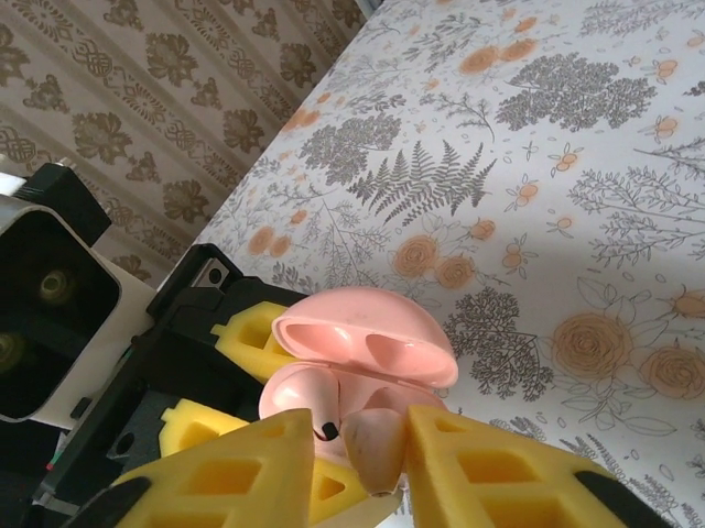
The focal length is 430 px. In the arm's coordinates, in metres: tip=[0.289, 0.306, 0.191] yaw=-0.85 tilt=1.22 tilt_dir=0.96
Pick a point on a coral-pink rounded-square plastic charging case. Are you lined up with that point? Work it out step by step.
Coral-pink rounded-square plastic charging case: at (368, 334)
Spot straight below the gripper: (361, 427)
Offset right in the image ≈ 0.005 m
Offset up in the image ≈ 0.019 m
Image right, in the arm's axes = (cos(yaw), sin(yaw)) = (cos(-0.85), sin(-0.85)) = (0.660, -0.751)
Image up, in the arm's axes = (-sin(yaw), cos(yaw)) = (0.751, 0.660)
Move = offset right · image right + offset up · image up = 0.005 · (0.660, -0.751) + 0.019 · (0.751, 0.660) = (0.018, 0.009) m
Target = tip + move = (0.289, 0.306) + (0.018, 0.009) = (0.307, 0.315) m
Distance to move = √(0.018² + 0.009²) = 0.02012 m
Lined up (within 0.02 m)? 0.02012 ≥ 0.02, so no
